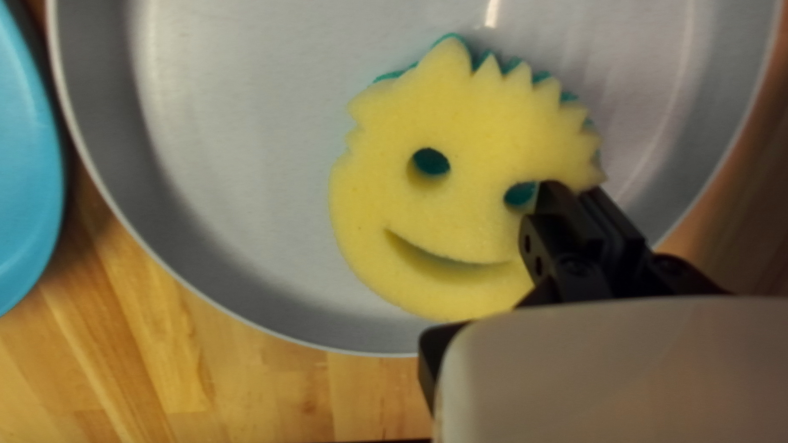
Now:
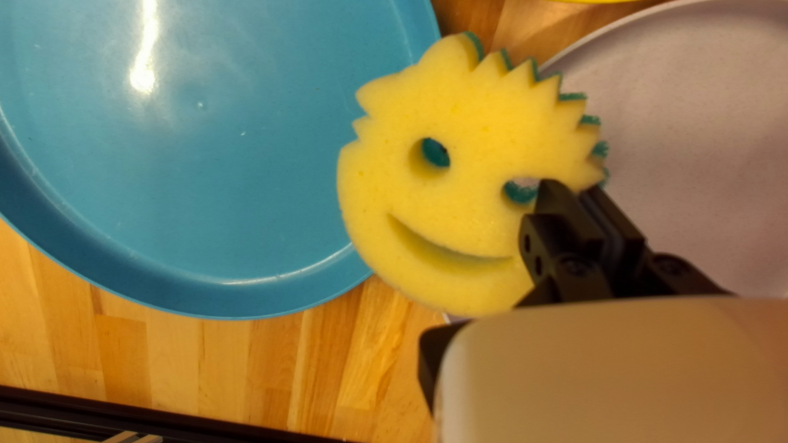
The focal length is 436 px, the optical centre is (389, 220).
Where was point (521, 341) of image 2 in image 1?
on the gripper
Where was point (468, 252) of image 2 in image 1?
moved
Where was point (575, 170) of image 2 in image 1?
moved
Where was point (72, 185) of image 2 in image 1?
out of view
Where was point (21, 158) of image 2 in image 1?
out of view
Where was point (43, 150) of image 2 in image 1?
out of view
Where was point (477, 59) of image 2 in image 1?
moved
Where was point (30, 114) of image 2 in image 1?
out of view
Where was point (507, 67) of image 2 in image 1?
moved
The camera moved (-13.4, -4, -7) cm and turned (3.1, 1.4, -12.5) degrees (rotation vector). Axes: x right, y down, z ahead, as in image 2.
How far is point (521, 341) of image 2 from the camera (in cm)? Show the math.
In image 1: it moves with the camera, so can't triangulate
Estimated depth ≈ 7.3 cm
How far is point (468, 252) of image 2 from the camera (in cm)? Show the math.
In image 1: it moved, so can't triangulate
Estimated depth ≈ 16.4 cm
